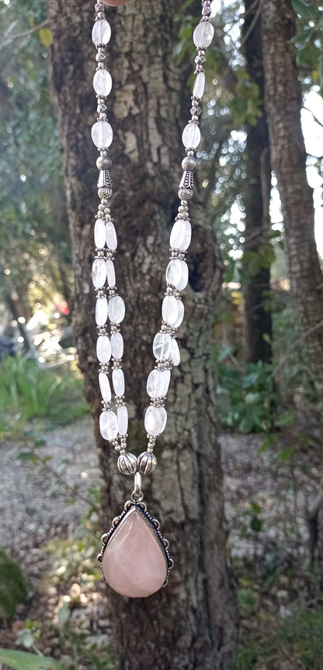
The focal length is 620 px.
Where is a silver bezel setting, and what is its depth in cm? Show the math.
Position in the image: (149, 523)
Endpoints: (114, 518), (173, 561)
Size in pixels = √((173 − 114)² + (561 − 518)²) = 73 px
Real size ≈ 3.1 cm
Distance from the camera = focal length × real size ÷ size in pixels = 620 × 3.1 ÷ 73 = 26.3 cm
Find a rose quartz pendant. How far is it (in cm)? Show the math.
Position in the image: (135, 553)
Endpoints: (131, 500), (137, 597)
Size in pixels = √((137 − 131)² + (597 − 500)²) = 97 px
Real size ≈ 4.0 cm
Distance from the camera = focal length × real size ÷ size in pixels = 620 × 4.0 ÷ 97 = 25.6 cm
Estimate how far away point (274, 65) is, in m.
0.33
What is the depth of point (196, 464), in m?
0.30
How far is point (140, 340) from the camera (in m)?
0.29
